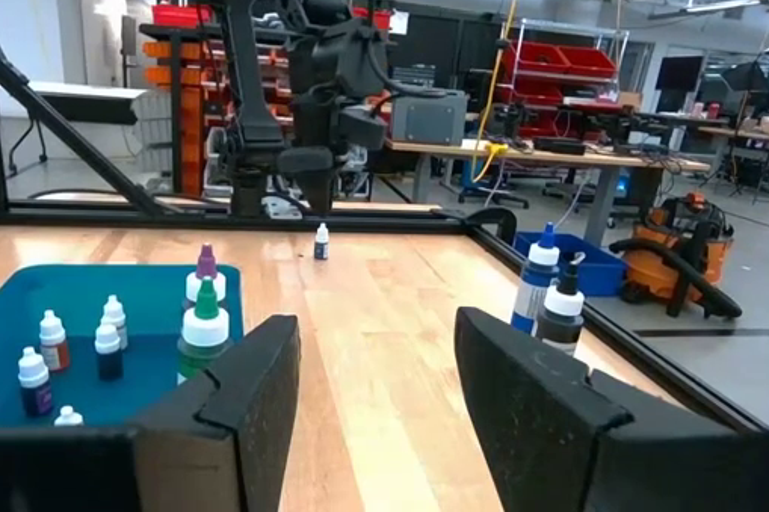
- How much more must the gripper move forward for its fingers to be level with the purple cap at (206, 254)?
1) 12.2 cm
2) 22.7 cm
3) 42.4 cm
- 2) 22.7 cm
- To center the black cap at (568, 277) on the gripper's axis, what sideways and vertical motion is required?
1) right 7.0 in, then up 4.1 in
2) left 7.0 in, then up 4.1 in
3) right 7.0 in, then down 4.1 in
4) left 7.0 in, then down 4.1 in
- 3) right 7.0 in, then down 4.1 in
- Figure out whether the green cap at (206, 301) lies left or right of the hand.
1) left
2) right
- 1) left
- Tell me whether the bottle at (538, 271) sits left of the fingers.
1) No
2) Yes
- 1) No
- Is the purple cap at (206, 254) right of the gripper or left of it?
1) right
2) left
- 2) left
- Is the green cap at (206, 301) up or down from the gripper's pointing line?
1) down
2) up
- 1) down
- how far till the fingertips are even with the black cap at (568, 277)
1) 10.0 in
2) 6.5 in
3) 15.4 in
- 1) 10.0 in
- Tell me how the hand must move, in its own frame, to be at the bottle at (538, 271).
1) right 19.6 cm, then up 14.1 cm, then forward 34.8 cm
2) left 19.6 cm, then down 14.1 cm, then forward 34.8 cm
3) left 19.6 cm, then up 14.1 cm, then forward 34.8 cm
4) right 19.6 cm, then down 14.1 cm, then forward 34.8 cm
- 4) right 19.6 cm, then down 14.1 cm, then forward 34.8 cm
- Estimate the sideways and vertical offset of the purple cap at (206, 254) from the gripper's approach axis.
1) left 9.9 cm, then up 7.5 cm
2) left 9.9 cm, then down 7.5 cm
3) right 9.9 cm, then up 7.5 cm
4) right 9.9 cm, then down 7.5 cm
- 2) left 9.9 cm, then down 7.5 cm
